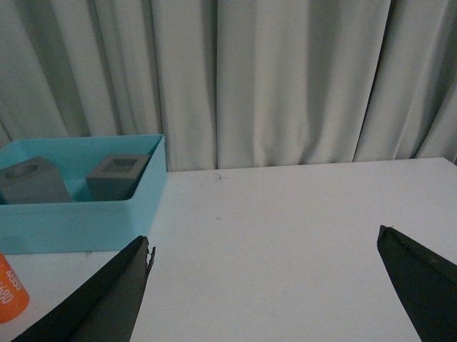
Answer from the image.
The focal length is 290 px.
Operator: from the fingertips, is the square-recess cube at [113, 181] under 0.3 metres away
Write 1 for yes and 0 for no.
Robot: 0
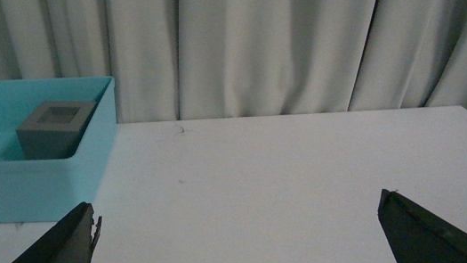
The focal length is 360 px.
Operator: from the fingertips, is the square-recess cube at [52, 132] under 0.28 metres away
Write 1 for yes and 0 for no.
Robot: 0
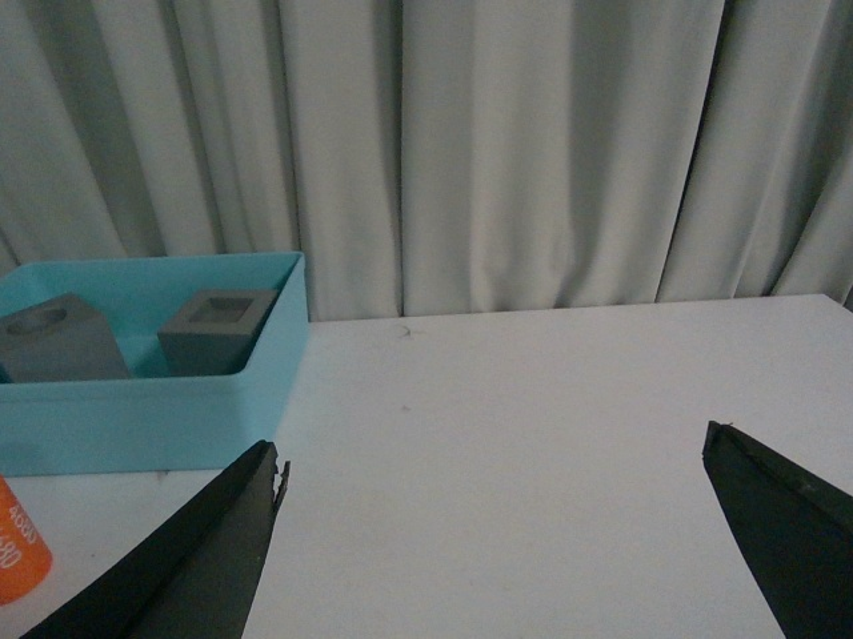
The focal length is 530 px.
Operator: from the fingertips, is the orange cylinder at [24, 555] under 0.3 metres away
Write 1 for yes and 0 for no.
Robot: 0
